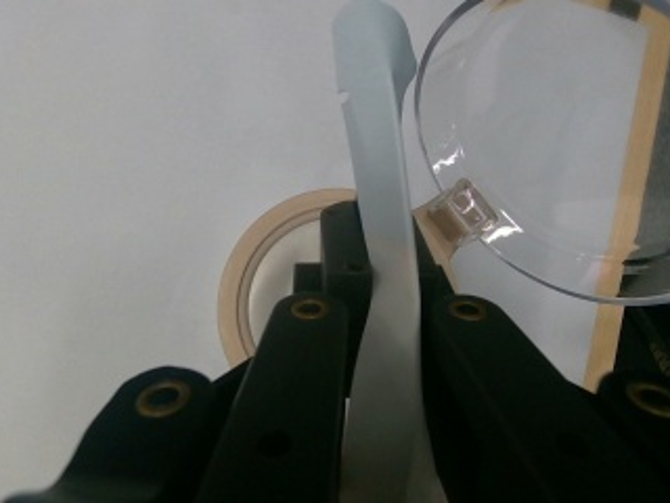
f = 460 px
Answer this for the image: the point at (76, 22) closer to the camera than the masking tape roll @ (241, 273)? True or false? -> false
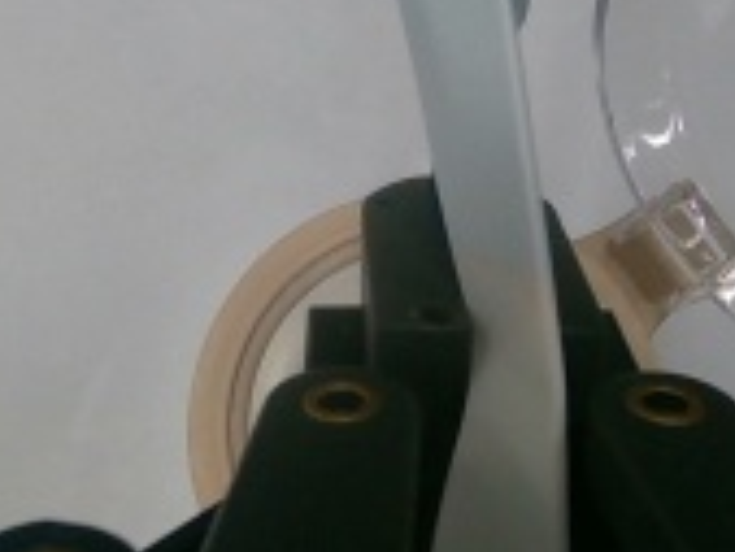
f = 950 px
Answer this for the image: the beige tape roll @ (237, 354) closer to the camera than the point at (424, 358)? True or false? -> false
